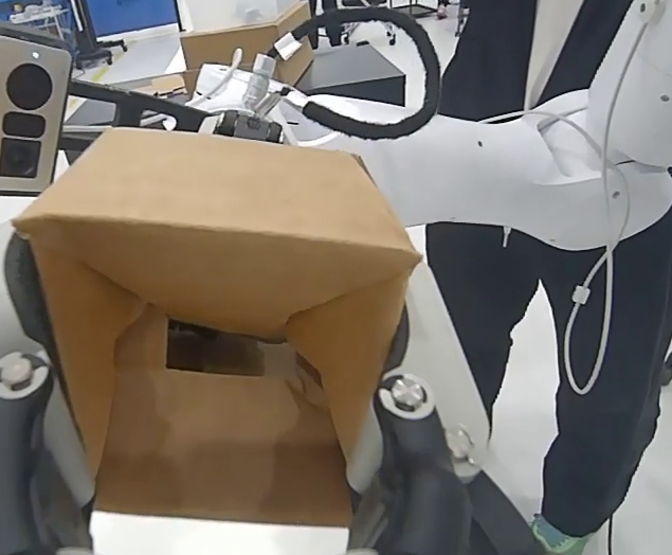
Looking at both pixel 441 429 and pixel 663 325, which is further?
pixel 663 325

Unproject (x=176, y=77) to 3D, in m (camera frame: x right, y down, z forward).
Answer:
(-0.380, -0.487, 1.168)

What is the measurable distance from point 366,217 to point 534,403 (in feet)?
5.130

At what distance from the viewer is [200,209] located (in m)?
0.095

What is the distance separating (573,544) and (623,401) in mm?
459

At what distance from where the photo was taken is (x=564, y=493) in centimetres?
106.6

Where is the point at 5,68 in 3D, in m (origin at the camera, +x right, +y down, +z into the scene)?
(-0.124, -0.081, 0.169)

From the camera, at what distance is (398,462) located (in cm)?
8.4

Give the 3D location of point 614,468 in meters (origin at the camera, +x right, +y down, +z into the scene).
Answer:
(0.464, 0.322, 0.952)

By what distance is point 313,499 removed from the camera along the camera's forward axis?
12.2 centimetres

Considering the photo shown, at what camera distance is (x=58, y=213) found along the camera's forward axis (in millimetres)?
85

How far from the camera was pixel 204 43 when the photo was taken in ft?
3.179

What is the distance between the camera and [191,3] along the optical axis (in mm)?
952

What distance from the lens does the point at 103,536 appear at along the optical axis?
19.90 inches

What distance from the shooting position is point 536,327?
5.861 feet

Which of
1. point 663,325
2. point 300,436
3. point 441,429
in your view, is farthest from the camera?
point 663,325

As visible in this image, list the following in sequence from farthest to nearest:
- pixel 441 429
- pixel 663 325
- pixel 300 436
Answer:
pixel 663 325 > pixel 300 436 > pixel 441 429

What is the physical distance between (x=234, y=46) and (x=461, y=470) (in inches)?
40.30

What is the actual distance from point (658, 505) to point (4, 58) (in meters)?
1.516

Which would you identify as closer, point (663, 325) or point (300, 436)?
point (300, 436)

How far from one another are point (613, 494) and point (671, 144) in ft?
2.732
